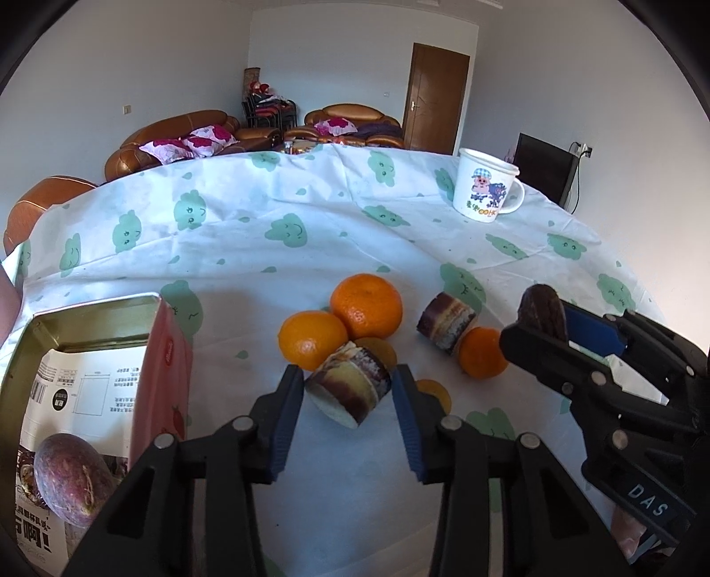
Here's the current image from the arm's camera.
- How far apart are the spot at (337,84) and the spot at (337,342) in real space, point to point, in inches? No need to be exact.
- About 175 in.
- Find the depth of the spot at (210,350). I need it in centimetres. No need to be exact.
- About 16 cm.
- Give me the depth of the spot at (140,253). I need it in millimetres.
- About 234 mm.
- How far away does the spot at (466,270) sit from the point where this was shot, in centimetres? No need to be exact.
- About 25 cm.
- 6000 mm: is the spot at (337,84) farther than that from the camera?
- No.
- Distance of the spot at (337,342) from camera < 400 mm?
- Yes.
